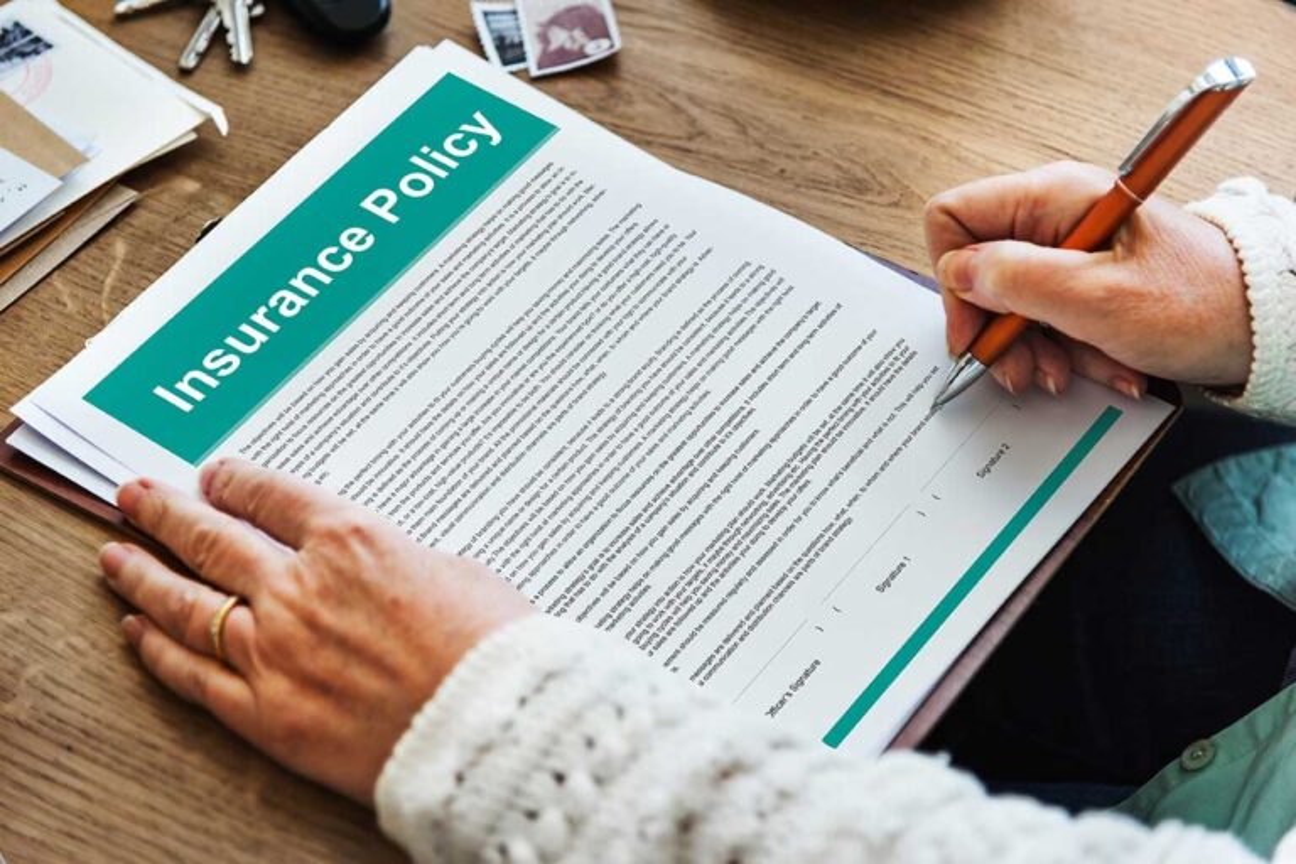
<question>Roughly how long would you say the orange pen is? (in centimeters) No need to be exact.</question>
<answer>About 13 centimeters.</answer>
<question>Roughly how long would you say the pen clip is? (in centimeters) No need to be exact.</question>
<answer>About 4 centimeters.</answer>
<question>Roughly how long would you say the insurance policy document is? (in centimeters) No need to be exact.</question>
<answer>About 28 centimeters.</answer>
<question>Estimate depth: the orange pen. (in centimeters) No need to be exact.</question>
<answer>About 58 centimeters.</answer>
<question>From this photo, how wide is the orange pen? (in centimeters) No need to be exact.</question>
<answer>About 1 centimeter.</answer>
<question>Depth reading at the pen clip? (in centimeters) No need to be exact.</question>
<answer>About 55 centimeters.</answer>
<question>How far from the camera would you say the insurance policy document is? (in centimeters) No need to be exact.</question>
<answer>About 60 centimeters.</answer>
